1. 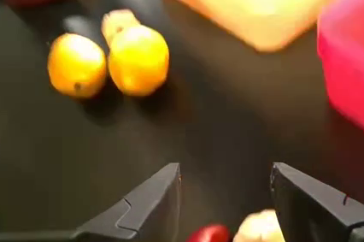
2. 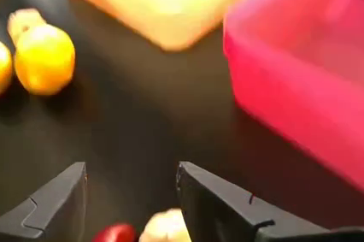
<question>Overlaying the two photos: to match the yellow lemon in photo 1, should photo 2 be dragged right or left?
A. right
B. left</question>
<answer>A</answer>
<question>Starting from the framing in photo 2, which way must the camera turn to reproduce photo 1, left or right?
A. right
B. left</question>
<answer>B</answer>
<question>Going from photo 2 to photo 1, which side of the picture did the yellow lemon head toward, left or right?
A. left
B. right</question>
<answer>B</answer>
